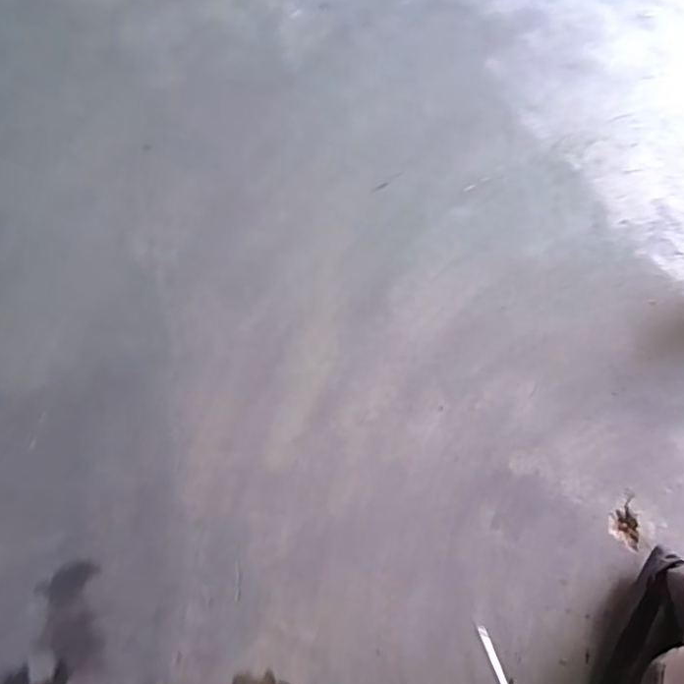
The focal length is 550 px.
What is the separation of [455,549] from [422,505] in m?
0.139

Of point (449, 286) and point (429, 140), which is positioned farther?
point (429, 140)

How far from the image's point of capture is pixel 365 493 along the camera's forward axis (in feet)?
4.709

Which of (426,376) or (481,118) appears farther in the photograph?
(481,118)

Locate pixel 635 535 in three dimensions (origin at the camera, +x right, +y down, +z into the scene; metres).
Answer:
(0.736, 0.484, 1.271)

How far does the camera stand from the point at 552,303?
63.97 inches

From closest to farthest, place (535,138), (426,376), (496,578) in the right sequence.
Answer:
(496,578) < (426,376) < (535,138)

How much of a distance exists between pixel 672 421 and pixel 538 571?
0.563 meters

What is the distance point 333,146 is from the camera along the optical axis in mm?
2128

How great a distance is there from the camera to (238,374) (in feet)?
5.481

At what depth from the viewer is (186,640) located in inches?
53.48

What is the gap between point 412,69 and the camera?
2.326 metres

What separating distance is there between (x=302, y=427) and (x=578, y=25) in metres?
2.104

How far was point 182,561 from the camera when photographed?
1.441m

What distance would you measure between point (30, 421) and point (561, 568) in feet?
4.875

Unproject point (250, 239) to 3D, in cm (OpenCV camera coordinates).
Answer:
(-29.2, -34.2, 192.3)

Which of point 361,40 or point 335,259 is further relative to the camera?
point 361,40

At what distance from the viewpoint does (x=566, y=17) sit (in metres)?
2.334

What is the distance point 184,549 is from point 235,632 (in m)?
0.243

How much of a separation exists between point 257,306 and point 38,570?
2.932ft

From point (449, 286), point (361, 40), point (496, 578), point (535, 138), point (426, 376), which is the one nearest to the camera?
point (496, 578)

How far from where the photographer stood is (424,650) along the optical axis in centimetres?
125.4

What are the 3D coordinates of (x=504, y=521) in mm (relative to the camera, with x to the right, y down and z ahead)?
(418, 458, 1345)
